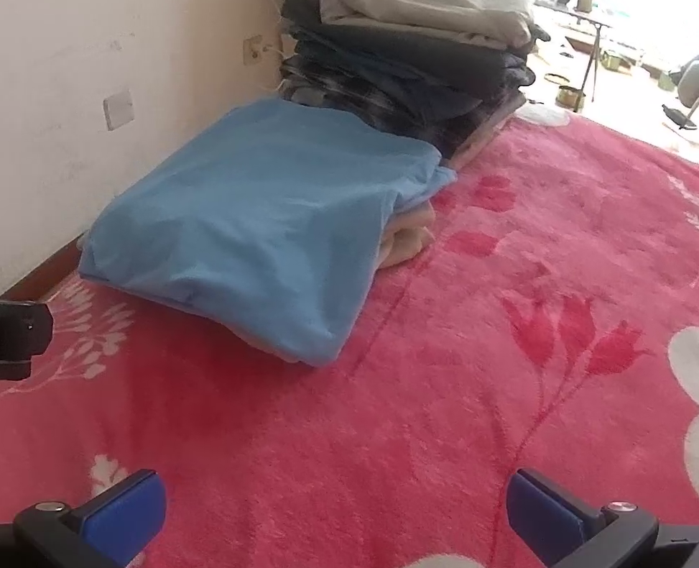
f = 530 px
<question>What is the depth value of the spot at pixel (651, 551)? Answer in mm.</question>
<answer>73 mm.</answer>
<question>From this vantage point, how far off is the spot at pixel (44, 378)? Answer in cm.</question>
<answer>35.3 cm.</answer>
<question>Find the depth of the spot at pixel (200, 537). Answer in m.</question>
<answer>0.270 m.</answer>
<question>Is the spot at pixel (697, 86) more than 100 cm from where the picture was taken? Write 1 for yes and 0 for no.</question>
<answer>1</answer>
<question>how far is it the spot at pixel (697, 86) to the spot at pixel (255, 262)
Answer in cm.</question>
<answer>226.9 cm.</answer>
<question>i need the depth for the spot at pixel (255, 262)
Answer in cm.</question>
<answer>34.5 cm.</answer>
